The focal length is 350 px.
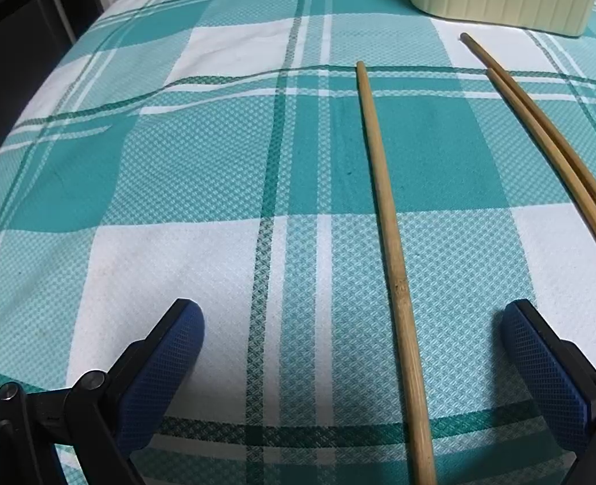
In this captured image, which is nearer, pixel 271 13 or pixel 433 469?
pixel 433 469

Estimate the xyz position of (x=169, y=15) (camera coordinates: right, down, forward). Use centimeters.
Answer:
(-12.4, -19.5, 25.5)

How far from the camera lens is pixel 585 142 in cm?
13.1

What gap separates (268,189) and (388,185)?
4.8 cm

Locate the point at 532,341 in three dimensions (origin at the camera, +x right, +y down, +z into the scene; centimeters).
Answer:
(6.3, 2.9, 8.0)

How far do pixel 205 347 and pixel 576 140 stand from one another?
0.630 ft

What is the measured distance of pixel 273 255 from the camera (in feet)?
0.41

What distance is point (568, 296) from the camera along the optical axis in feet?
0.33

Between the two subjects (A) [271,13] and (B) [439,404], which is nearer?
(B) [439,404]

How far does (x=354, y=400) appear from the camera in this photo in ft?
0.32

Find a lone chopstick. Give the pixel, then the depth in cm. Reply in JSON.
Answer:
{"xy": [393, 249], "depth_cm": 11.9}

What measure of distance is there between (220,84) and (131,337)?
0.457 ft

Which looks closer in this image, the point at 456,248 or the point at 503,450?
the point at 503,450

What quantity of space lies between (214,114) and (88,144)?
8.2cm

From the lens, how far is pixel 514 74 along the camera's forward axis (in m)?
0.16

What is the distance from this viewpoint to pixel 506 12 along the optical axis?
183mm

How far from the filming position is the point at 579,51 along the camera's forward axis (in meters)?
0.17

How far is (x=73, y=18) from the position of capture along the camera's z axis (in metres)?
0.52
